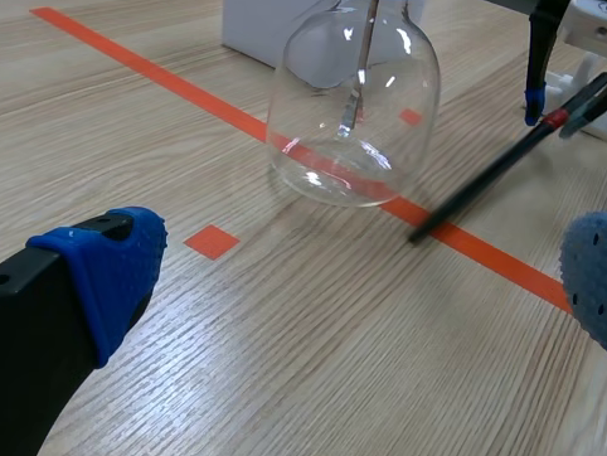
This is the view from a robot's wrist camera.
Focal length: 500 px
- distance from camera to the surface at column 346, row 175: 10.3 inches.
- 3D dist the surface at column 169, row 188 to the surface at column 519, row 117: 11.7 inches.
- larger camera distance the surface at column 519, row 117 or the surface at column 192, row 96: The surface at column 519, row 117.
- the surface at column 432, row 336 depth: 8.5 inches.
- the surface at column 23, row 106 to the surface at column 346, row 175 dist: 8.2 inches.
